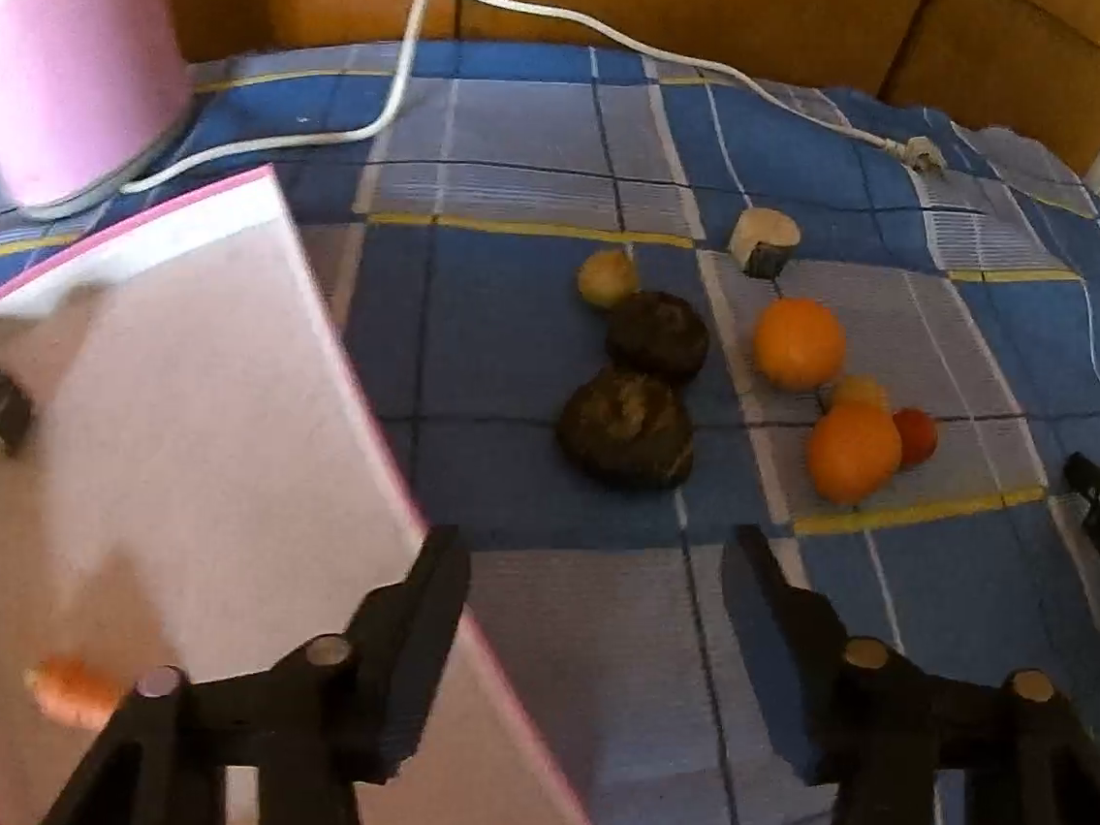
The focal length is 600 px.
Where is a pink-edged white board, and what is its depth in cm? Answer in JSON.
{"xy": [210, 440], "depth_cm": 19.0}
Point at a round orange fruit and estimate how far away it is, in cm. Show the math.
Location: (799, 342)
Edge pixels: (798, 297), (798, 393)
Apparent size = 393 - 297 = 96 px
True size: about 4.1 cm
Distance from the camera = focal length * true size / apparent size = 600 * 4.1 / 96 = 25.6 cm
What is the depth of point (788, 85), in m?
0.456
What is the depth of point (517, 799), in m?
0.143
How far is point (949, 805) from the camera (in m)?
0.151
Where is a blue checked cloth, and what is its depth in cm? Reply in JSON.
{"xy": [559, 169], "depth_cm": 31.8}
